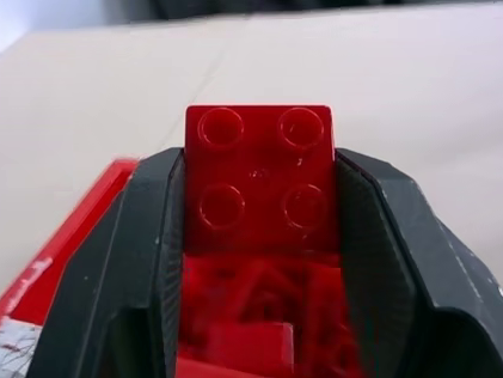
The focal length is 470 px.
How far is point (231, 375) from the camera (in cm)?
15.7
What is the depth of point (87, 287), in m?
0.062
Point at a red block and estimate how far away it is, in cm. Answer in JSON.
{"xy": [258, 160], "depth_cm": 9.5}
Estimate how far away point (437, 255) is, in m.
0.063
